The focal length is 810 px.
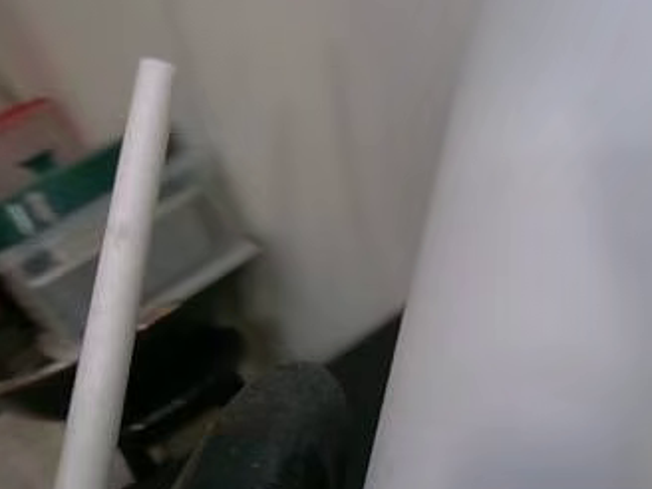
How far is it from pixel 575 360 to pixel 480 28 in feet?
0.094

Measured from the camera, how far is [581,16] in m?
0.060

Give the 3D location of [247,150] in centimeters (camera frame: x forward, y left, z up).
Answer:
(95.1, 8.9, 10.8)

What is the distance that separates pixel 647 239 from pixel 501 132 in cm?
1.4

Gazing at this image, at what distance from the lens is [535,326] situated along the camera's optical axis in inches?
2.33

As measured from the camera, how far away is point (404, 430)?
63mm

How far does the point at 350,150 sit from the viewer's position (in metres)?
0.819

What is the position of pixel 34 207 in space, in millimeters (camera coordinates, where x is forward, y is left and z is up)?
(1030, 356, 44)

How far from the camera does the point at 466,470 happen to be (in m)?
0.059

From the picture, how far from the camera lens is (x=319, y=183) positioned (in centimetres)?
87.5

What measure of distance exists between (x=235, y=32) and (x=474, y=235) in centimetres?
85.0

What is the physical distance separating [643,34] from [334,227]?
32.59 inches

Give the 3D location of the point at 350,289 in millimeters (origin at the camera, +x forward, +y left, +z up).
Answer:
(919, -29, -51)

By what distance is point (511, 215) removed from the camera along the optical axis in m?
0.061

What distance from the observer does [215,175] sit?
40.87 inches

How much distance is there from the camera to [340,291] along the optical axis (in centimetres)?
94.0
